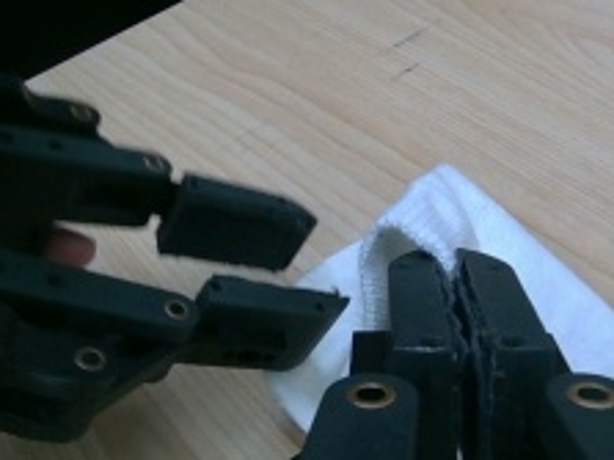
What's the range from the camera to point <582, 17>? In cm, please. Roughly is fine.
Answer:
26 cm
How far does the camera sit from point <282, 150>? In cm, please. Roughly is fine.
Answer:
25 cm
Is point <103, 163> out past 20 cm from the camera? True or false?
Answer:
false
